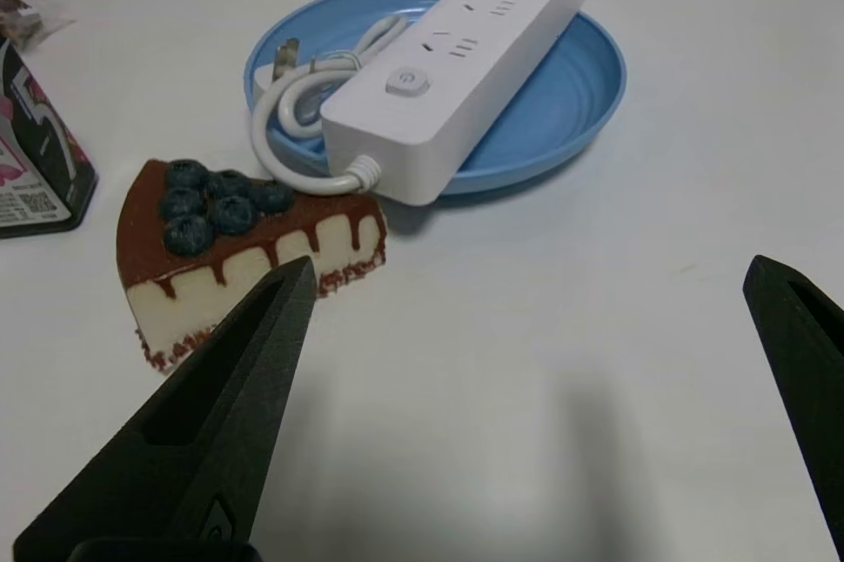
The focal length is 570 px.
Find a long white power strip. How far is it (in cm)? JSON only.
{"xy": [411, 113], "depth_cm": 21.0}
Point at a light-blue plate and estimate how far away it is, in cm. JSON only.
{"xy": [558, 113], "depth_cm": 31.1}
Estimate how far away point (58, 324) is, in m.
0.223
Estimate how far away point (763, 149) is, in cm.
30.6
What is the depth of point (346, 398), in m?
0.206
